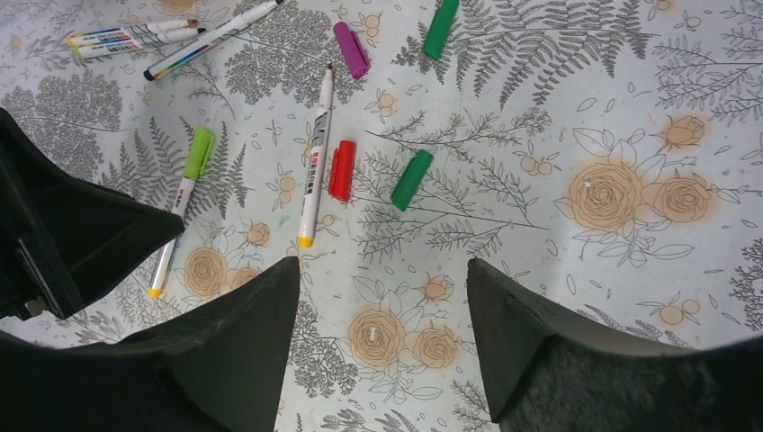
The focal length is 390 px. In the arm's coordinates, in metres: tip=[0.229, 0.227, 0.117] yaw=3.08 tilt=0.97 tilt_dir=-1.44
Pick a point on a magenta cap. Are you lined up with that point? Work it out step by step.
Magenta cap: at (351, 49)
Where the gripper would land if lowered vertically: (431, 256)
Offset right in the image ≈ -0.054 m
Offset up in the image ≈ 0.144 m
Image right, in the arm's axes = (cos(yaw), sin(yaw)) = (cos(3.08), sin(3.08)) = (-0.998, 0.062)
Image up, in the arm's axes = (-sin(yaw), cos(yaw)) = (-0.062, -0.998)
Move = offset right · image right + offset up · image up = -0.054 · (-0.998, 0.062) + 0.144 · (-0.062, -0.998) = (0.045, -0.147) m
Target = tip + move = (0.229, 0.227) + (0.045, -0.147) = (0.274, 0.080) m
Distance to move = √(0.045² + (-0.147)²) = 0.154 m
Lined up (within 0.02 m)? 0.154 ≥ 0.02, so no
